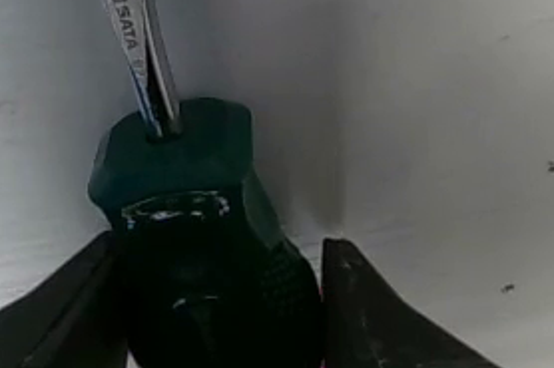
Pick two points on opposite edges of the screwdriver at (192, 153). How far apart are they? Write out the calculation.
Actual size ≈ 2.6 cm
Opposite edges: (89, 180), (251, 138)
Apparent size = sqrt((251 - 89)^2 + (180 - 138)^2) = 167 px
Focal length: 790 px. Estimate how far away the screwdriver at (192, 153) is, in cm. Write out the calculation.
Distance from the camera = focal length * actual size / apparent size = 790 * 2.6 / 167 = 12.3 cm
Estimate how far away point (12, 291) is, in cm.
15.8
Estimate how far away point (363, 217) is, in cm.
15.0
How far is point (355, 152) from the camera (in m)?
0.139
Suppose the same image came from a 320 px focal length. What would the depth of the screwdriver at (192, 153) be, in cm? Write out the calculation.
Distance from the camera = focal length * actual size / apparent size = 320 * 2.6 / 167 = 5.0 cm
